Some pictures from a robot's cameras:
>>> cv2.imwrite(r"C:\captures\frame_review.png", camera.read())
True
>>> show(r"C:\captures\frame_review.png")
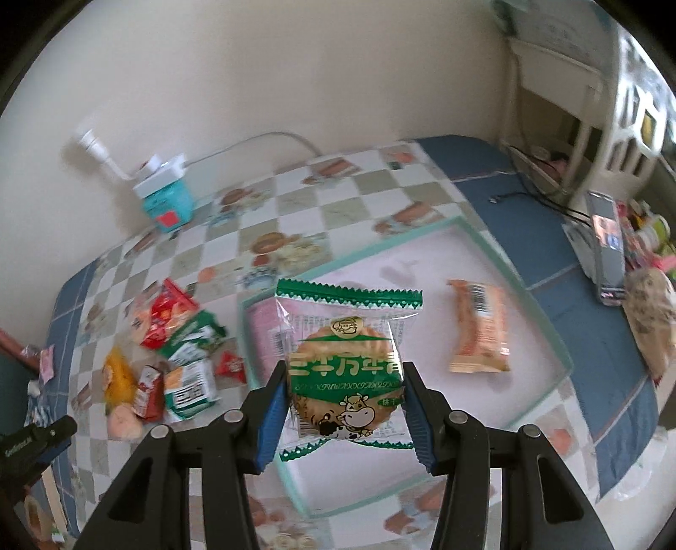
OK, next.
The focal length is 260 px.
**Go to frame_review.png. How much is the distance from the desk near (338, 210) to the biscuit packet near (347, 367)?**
313mm.

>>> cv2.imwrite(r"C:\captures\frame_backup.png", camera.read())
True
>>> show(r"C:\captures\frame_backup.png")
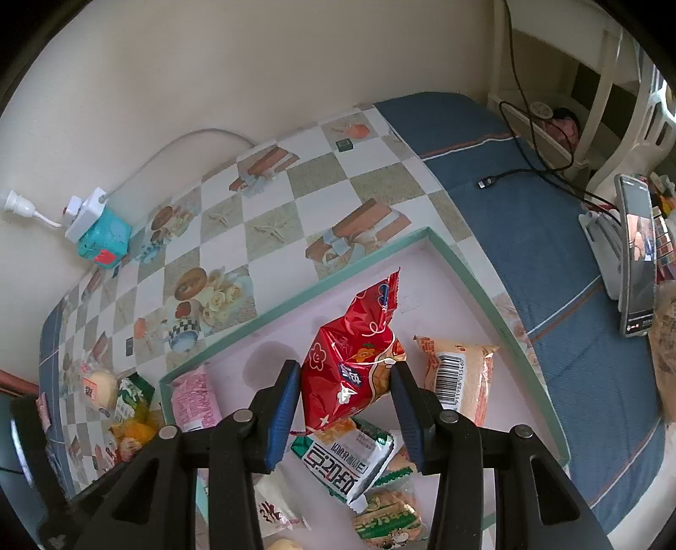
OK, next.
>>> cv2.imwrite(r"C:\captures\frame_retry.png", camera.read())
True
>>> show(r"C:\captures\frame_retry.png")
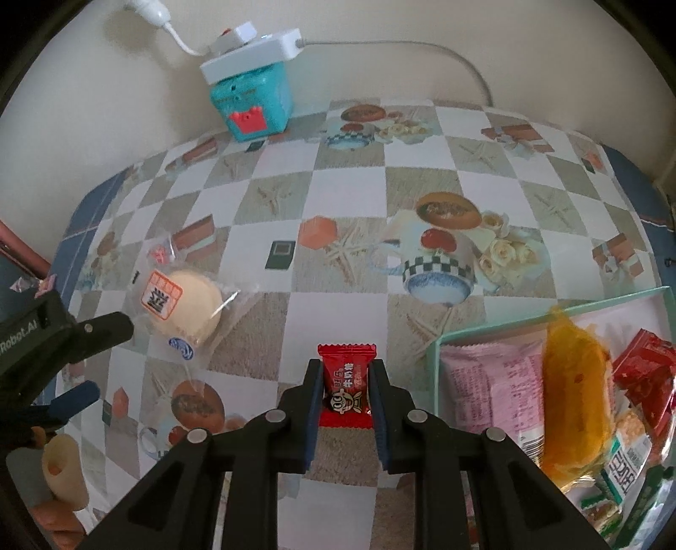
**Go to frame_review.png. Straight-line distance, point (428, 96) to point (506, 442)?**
573mm.

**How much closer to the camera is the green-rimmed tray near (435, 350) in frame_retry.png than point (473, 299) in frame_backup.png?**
68mm.

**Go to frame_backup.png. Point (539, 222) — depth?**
213mm.

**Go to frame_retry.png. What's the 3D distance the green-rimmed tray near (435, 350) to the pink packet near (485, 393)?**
34mm.

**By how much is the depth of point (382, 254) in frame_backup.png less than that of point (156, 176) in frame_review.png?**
123mm.

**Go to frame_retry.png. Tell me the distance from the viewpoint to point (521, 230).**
170mm.

